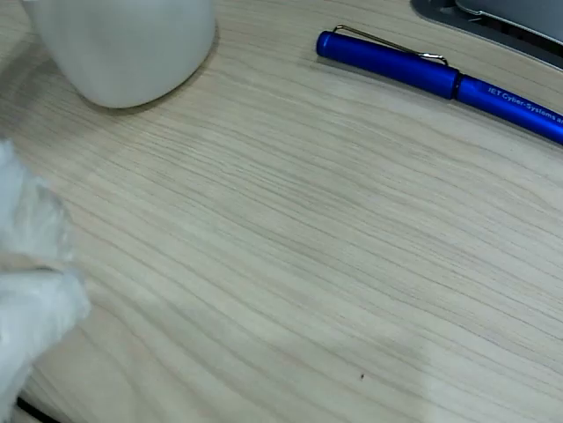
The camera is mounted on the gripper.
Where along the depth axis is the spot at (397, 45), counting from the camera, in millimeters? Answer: I'd estimate 220 mm.
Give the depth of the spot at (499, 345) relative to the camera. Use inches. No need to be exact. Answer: It's roughly 6 in from the lens.
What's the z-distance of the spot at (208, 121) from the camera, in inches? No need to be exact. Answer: The camera is 9 in from the spot at (208, 121).
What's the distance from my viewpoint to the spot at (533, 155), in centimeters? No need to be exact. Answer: 18 cm from the camera.
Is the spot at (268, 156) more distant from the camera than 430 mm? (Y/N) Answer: N
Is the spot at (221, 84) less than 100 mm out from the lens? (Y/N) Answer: N
